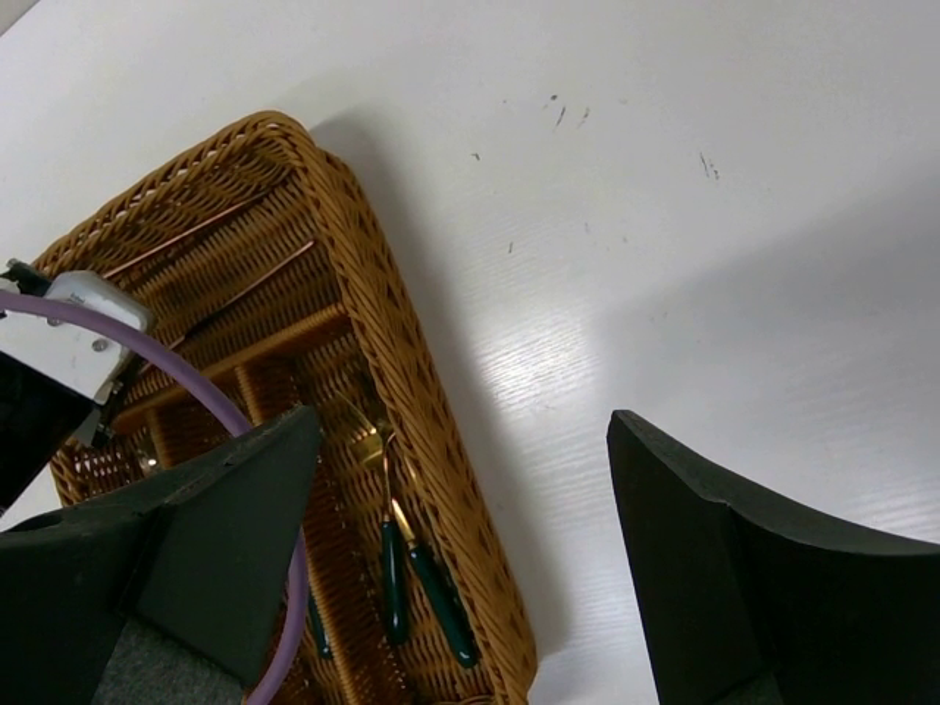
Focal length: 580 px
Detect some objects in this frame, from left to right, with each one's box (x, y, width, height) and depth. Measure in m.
1. brown wicker basket: [37, 112, 499, 593]; 0.400 m
2. green handled spoon: [380, 432, 28, 214]; 0.369 m

